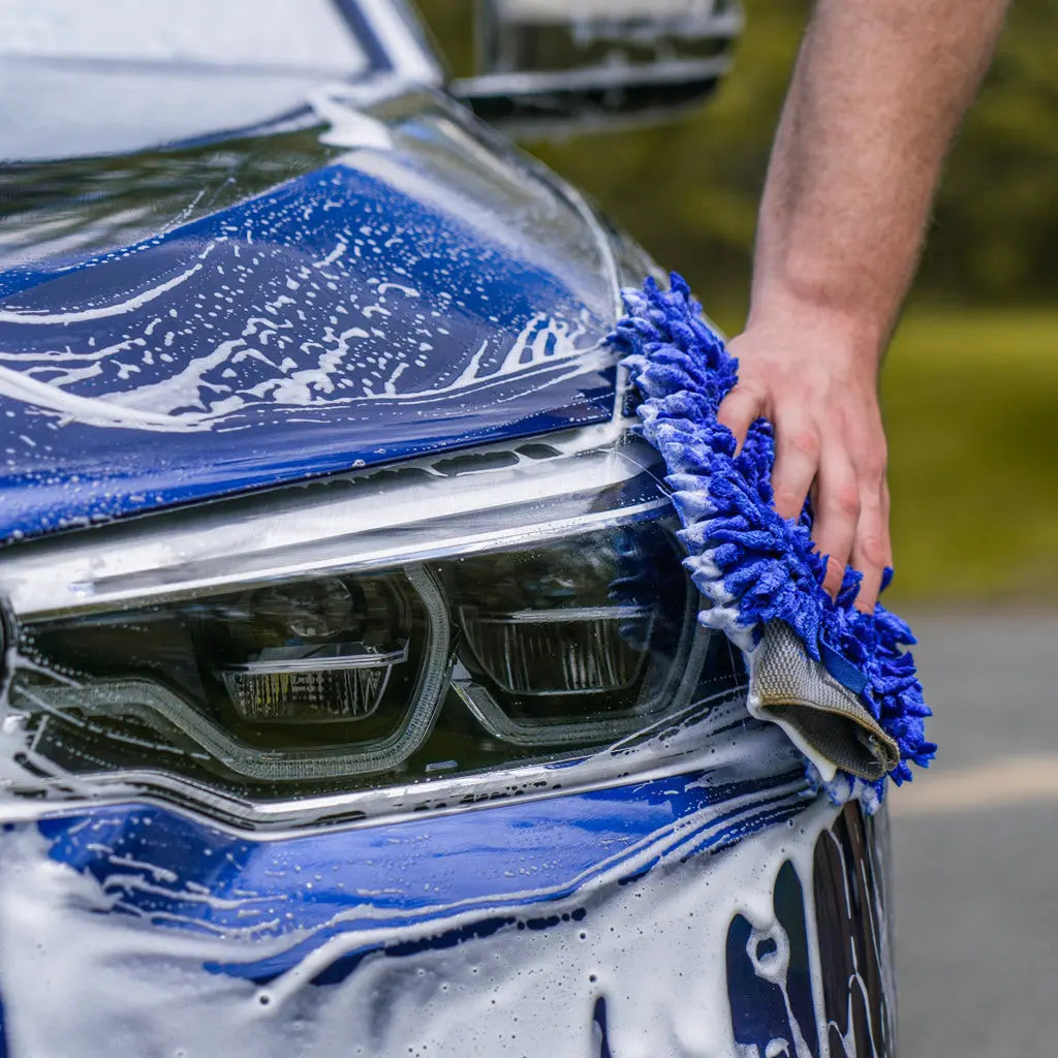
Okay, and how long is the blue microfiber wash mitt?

Around 9.8 inches.

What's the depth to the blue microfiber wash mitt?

Around 38.3 inches.

